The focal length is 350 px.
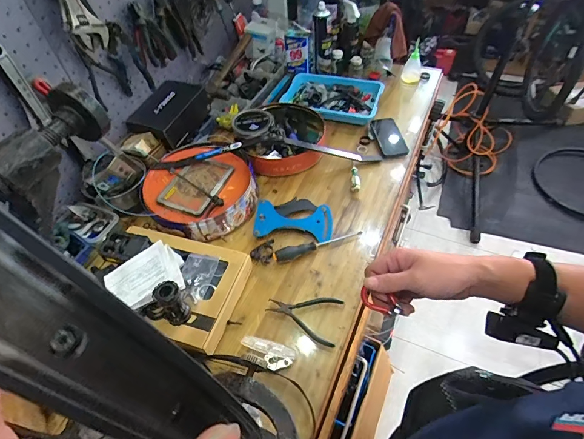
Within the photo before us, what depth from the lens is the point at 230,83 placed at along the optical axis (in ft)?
4.036

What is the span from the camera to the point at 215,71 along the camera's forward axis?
1.238m

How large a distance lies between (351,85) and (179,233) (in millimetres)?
798

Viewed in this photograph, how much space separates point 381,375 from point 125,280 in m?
0.692

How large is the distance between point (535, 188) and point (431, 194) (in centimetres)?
70.7

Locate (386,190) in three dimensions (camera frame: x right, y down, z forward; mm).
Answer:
(266, -82, 984)

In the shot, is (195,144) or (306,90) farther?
(306,90)

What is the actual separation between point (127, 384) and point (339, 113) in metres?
1.134

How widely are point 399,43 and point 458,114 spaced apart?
1.153 meters

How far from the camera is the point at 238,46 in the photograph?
124.4 centimetres

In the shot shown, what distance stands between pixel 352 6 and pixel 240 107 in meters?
0.541

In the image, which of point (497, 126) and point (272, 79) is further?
point (497, 126)

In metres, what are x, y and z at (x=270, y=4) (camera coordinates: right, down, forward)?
(-0.086, -0.856, 1.398)

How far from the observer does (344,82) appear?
125.5cm

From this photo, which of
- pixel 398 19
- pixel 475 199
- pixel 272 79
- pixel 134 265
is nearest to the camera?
pixel 134 265

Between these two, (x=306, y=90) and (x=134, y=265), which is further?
(x=306, y=90)

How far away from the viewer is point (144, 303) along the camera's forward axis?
67.4 centimetres

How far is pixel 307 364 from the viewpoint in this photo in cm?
67.9

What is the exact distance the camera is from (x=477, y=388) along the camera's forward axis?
41.0 centimetres

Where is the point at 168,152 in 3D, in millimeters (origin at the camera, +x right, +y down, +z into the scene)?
(-354, -192, 1008)

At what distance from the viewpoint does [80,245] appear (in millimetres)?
861

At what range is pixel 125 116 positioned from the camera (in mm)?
998

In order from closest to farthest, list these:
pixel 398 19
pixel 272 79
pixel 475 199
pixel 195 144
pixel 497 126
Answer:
pixel 195 144 → pixel 398 19 → pixel 272 79 → pixel 475 199 → pixel 497 126
